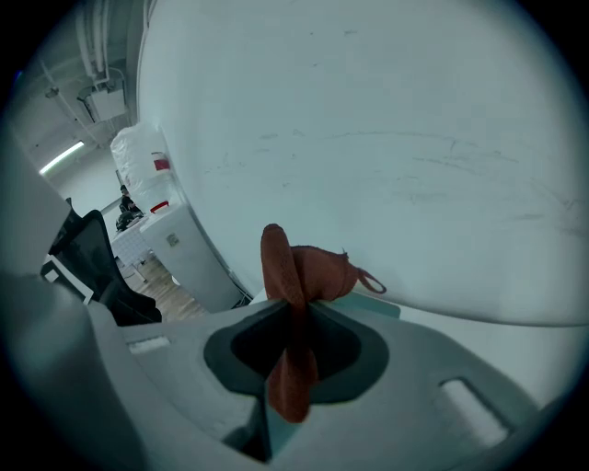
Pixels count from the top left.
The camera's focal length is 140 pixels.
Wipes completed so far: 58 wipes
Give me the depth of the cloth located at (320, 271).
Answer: 11.1 cm
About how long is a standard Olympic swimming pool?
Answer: An Olympic swimming pool is 50 metres long.
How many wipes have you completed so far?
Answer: I have completed 58 wipes so far.
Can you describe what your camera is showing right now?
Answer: My gripper is holding a reddish-brown cloth with a small loop, in front of a large pale surface with scuff marks. To the left is a room with a black chair, a white cabinet-like unit and a wood-look floor. A lit strip light and some pipes can be seen near the ceiling.
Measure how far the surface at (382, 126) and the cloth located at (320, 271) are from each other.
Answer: 13.9 cm
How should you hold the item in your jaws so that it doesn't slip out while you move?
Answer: Keep a firm, steady grip.
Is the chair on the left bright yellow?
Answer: No, the chair is black.
